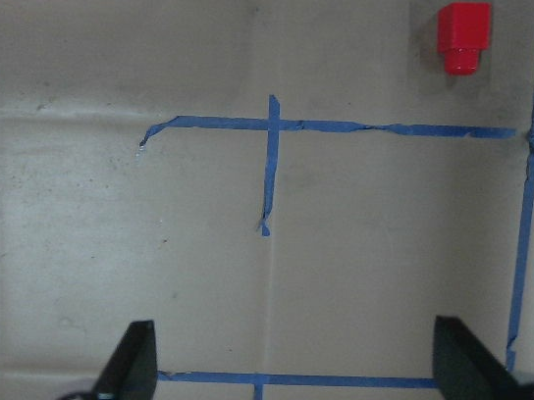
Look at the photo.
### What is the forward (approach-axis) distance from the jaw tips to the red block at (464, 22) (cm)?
23.0cm

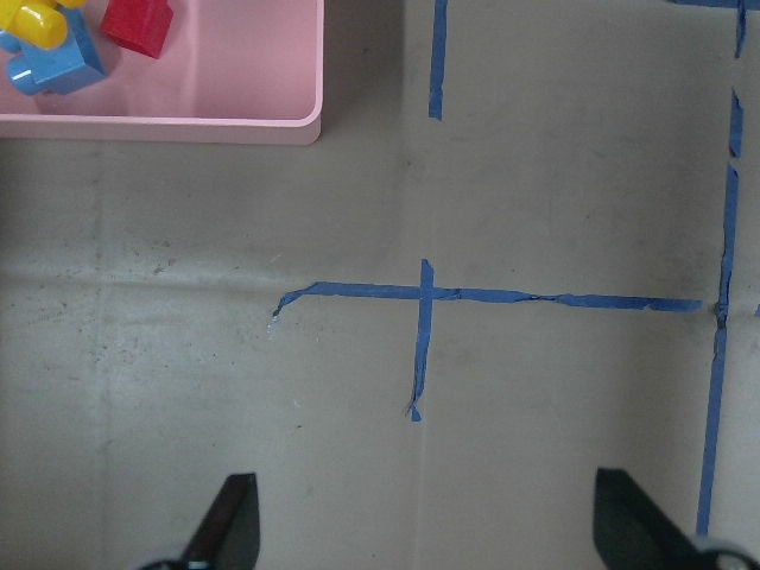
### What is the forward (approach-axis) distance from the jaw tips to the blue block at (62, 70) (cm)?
23.5cm

